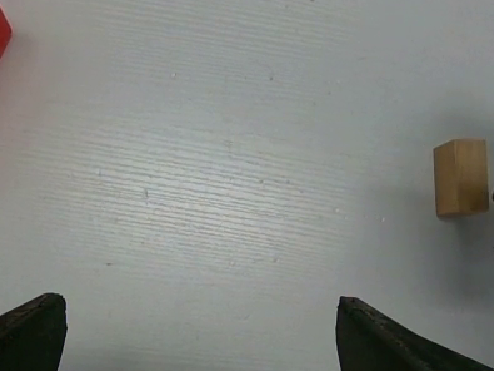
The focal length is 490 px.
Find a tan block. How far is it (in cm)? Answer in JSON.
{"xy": [459, 159], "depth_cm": 33.4}
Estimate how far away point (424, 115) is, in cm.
35.8
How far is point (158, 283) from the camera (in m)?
0.324
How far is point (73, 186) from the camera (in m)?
0.320
